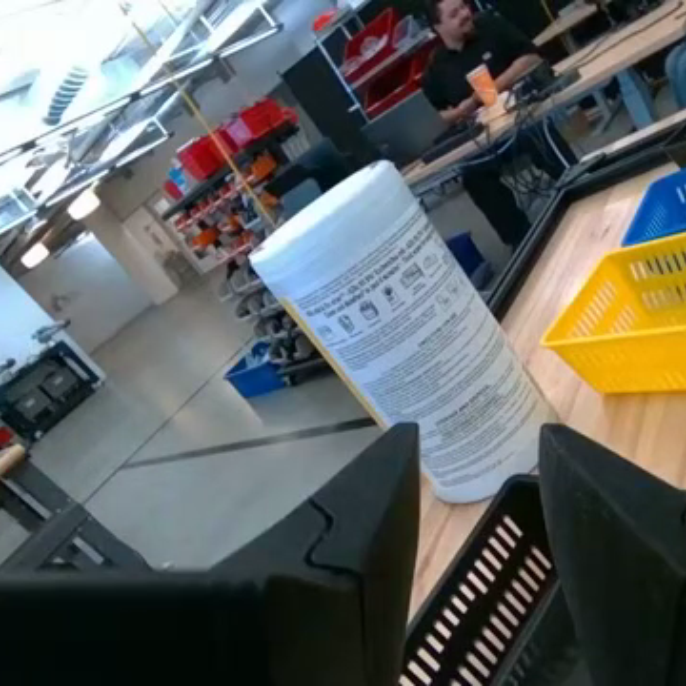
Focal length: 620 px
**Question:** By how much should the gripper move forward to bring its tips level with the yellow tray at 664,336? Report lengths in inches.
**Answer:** 9.1

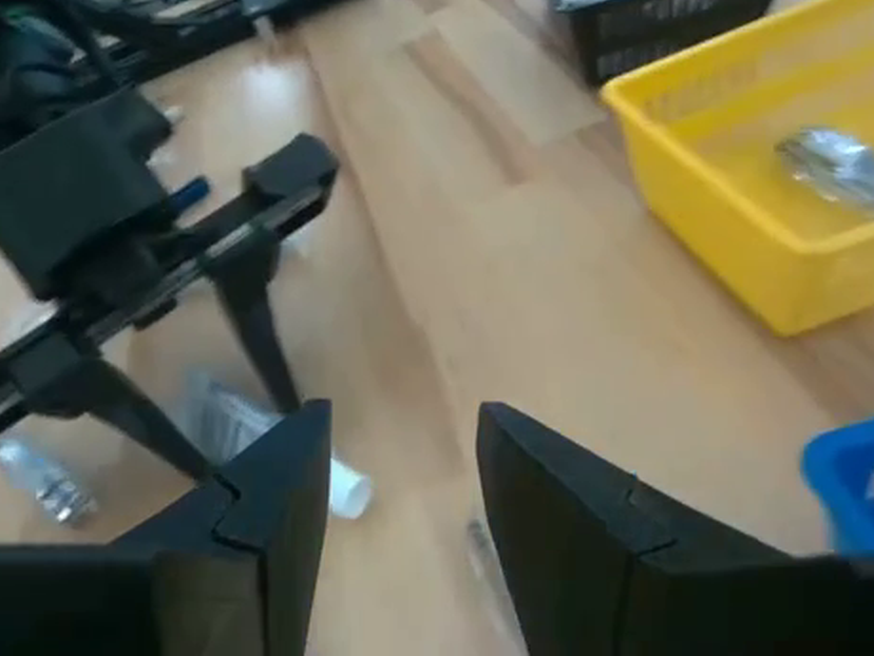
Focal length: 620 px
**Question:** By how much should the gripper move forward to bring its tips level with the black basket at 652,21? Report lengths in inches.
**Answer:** 9.8

